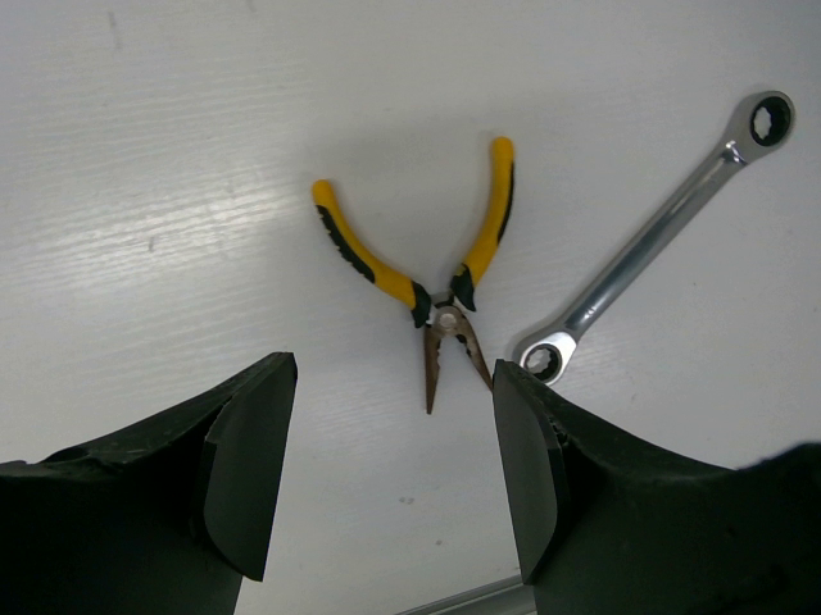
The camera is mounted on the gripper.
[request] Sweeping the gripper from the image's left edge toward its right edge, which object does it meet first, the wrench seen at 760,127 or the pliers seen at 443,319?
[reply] The pliers.
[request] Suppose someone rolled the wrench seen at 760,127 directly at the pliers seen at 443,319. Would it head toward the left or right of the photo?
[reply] Left.
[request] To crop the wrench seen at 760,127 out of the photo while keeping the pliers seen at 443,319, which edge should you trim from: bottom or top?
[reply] Top.
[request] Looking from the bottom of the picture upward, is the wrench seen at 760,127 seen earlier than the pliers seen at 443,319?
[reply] No.
